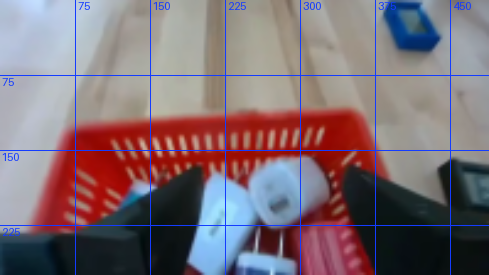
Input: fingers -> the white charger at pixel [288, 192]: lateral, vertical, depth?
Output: Right 8 millimeters, then down 17 millimeters, then forward 14 millimeters.
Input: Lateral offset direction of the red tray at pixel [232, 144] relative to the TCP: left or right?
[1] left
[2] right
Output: [1]
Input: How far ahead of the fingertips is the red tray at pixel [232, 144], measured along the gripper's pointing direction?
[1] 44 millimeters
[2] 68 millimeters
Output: [1]
